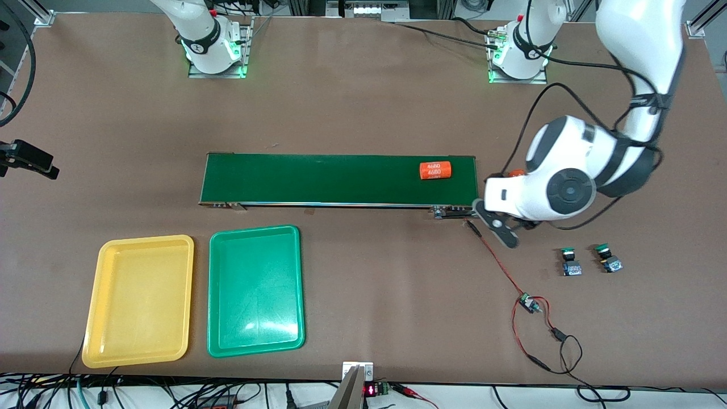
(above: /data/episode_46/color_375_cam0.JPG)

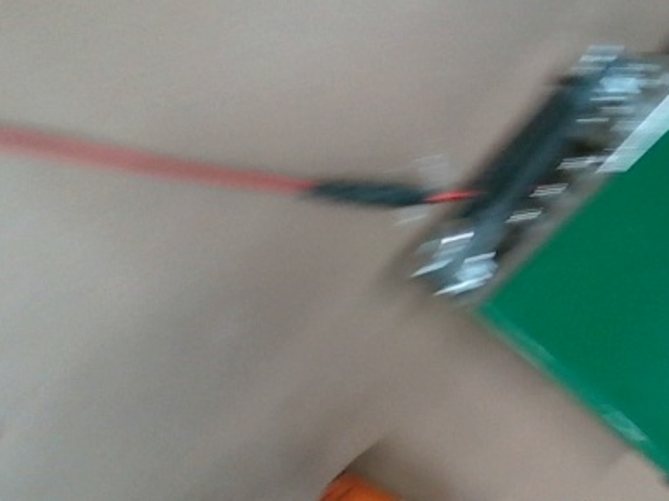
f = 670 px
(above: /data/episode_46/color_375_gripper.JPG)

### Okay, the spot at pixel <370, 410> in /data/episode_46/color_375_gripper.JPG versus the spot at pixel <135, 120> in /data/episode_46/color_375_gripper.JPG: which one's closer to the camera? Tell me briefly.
The spot at pixel <135, 120> in /data/episode_46/color_375_gripper.JPG is closer.

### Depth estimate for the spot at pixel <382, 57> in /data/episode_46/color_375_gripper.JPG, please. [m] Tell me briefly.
Somewhere near 0.303 meters.

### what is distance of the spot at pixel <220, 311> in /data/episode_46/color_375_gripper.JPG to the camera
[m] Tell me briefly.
Depth: 0.340 meters.

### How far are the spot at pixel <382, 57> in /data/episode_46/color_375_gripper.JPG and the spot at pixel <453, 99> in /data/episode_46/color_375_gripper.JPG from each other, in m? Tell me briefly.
Around 0.038 meters.

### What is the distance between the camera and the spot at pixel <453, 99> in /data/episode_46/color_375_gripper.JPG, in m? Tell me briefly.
0.309 meters.

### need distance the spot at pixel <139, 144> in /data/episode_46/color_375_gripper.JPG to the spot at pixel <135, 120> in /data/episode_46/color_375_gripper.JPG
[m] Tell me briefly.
I'd say 0.011 meters.

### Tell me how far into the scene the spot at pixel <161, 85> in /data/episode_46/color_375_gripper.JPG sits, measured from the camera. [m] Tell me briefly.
That's 0.305 meters.

